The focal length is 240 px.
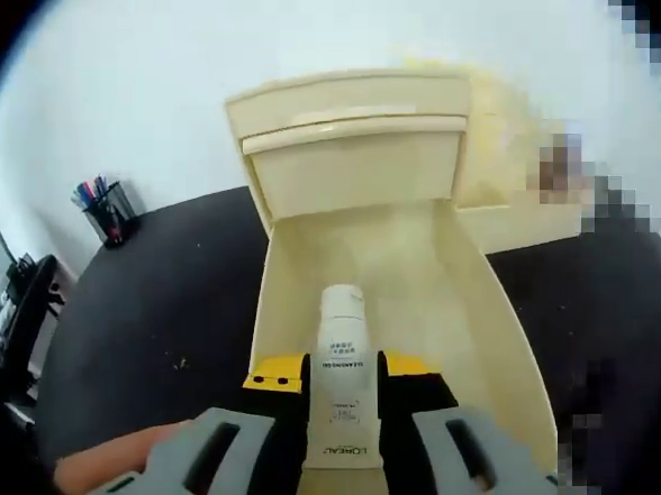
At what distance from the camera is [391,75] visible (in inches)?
3.62

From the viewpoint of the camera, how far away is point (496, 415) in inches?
3.35

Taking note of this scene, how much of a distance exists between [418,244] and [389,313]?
2.28 inches

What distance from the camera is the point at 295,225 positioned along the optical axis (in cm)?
15.8

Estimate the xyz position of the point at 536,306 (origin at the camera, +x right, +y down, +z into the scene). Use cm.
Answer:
(16.5, 4.8, 13.3)

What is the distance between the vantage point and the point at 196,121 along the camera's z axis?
278 millimetres

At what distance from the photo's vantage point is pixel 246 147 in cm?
11.6

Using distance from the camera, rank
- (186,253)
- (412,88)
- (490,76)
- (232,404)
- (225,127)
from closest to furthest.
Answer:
(232,404) → (412,88) → (490,76) → (186,253) → (225,127)

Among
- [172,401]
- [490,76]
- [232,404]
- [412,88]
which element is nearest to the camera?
[232,404]

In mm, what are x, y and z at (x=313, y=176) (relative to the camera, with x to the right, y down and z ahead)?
(-10, -41, 134)

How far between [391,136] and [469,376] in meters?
0.150

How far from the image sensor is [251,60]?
0.743 feet

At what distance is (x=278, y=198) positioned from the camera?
0.143 meters

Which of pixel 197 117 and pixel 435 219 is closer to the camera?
pixel 435 219

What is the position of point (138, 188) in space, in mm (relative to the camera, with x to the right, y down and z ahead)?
(-372, -114, 339)

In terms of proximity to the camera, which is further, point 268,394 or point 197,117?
point 197,117

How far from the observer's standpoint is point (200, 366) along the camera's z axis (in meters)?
0.146

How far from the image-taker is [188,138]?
0.294 metres

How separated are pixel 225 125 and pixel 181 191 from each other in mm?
153

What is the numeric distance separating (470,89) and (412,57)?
0.472 feet

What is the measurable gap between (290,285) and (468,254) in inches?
4.59

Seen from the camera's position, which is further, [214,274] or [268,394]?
[214,274]

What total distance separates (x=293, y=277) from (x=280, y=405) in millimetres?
104
